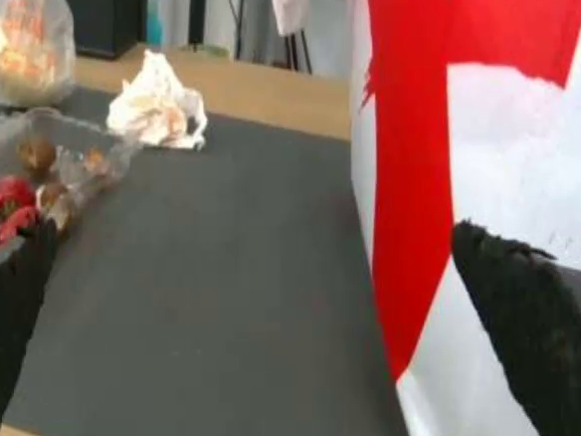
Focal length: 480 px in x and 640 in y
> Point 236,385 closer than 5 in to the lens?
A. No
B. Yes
A
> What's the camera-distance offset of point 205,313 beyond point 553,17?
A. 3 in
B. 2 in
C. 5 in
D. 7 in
C
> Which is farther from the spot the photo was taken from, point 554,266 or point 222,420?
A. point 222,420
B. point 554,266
A
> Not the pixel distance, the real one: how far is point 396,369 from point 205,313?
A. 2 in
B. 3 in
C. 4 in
C
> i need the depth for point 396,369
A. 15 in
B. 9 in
B
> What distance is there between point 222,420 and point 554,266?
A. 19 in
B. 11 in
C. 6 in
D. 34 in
C
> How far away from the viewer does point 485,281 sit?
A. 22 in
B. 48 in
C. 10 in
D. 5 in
D
